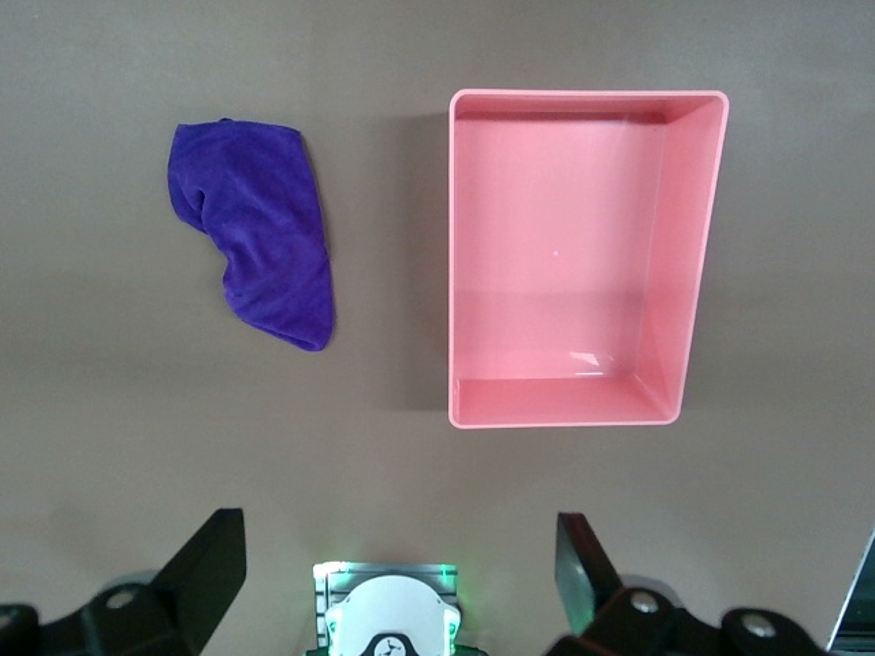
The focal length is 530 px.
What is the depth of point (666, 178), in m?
0.550
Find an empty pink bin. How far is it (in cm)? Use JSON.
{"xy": [588, 100], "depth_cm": 47.3}
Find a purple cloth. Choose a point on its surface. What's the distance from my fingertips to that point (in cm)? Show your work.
Where the fingertips would meet: at (406, 522), depth ≈ 16.4 cm
Purple cloth: at (253, 226), depth ≈ 54.1 cm
Forward = object depth - fingertip depth = 54.1 - 16.4 = 37.7 cm
Right of the fingertips ≈ -18.1 cm
Down from the fingertips ≈ -16.6 cm
Distance = √(forward² + right² + down²) = √(37.7² + (-18.1)² + (-16.6)²) = 45.0 cm
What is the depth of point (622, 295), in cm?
60.4
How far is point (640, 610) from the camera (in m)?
0.101
